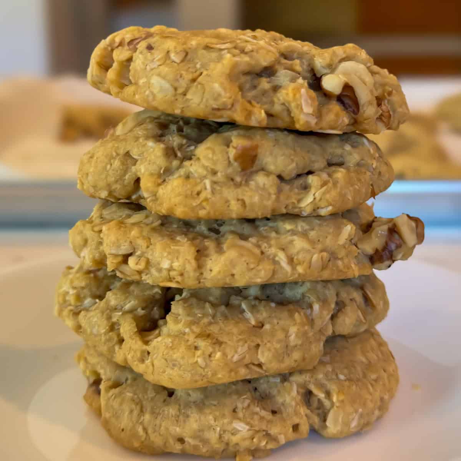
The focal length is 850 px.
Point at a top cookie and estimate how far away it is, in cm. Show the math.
Position in the image: (249, 78)
Opposite edges: (92, 58), (405, 101)
Size in pixels = sqrt((405 - 92)**2 + (101 - 58)**2) = 316 px
Real size ~ 7.5 cm
Distance = focal length * real size / size in pixels = 850 * 7.5 / 316 = 20.2 cm
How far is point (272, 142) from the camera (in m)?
0.205
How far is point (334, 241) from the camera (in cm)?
21.1
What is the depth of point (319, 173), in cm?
20.9
